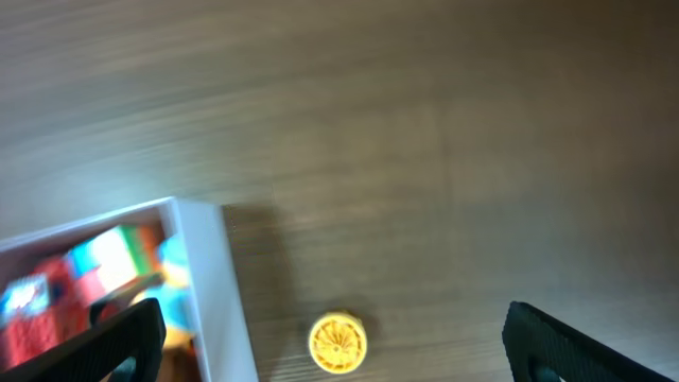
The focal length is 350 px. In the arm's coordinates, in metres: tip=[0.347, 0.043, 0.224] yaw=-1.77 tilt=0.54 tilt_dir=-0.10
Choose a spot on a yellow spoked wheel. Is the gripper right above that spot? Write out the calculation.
Yellow spoked wheel: at (337, 340)
Spot straight below the gripper: (351, 253)
Error right in the picture ≈ -0.012 m
Error up in the picture ≈ -0.074 m
Picture right, in the arm's axes = (cos(yaw), sin(yaw)) = (cos(-1.77), sin(-1.77)) = (-0.198, -0.980)
Picture up, in the arm's axes = (-sin(yaw), cos(yaw)) = (0.980, -0.198)
Move = error right * picture right + error up * picture up = -0.012 * (-0.198, -0.980) + (-0.074) * (0.980, -0.198) = (-0.070, 0.026) m
New position = tip + move = (0.347, 0.043) + (-0.070, 0.026) = (0.277, 0.069) m
Distance to move = sqrt((-0.070)^2 + 0.026^2) = 0.075 m
Lined up (within 0.02 m)? 0.075 >= 0.02, so no
